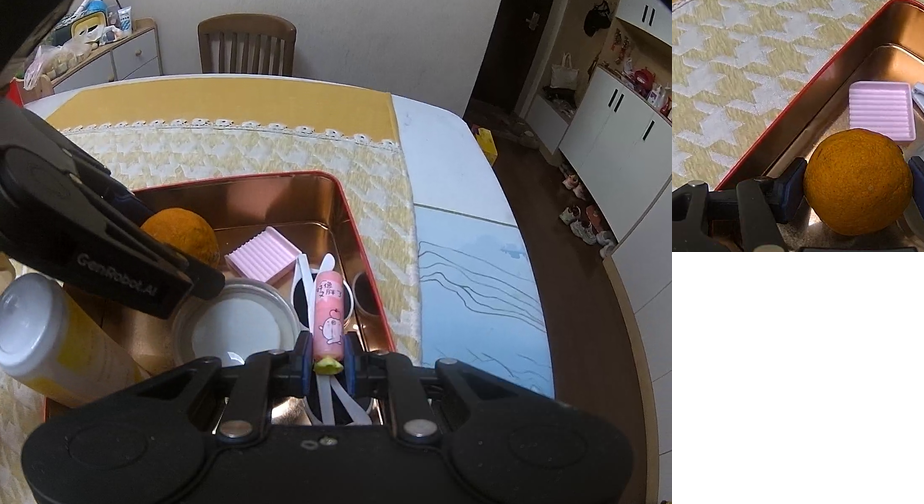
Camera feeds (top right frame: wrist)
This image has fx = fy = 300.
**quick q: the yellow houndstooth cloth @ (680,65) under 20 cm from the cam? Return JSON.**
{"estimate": false}

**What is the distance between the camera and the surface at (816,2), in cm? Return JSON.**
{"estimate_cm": 24.8}

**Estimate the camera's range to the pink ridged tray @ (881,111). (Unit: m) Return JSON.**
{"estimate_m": 0.194}

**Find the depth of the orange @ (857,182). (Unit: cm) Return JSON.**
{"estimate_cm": 12.1}

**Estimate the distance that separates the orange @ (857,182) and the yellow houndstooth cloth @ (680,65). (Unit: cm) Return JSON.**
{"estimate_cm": 18.5}

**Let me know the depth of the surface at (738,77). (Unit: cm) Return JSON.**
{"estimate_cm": 22.8}

